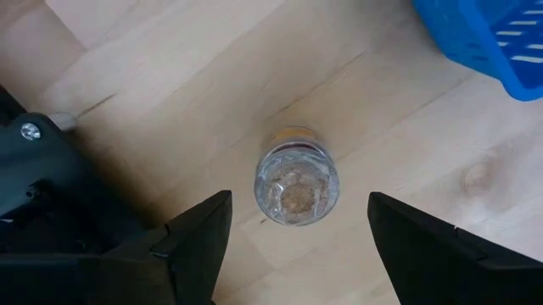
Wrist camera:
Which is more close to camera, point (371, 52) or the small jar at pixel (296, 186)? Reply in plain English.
Closer: the small jar at pixel (296, 186)
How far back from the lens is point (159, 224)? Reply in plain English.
19.4 cm.
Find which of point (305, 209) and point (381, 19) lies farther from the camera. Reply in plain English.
It would be point (381, 19).
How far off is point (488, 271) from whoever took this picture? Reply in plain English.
Somewhere near 5.4 cm.
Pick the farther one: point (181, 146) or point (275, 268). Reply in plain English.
Farther: point (275, 268)
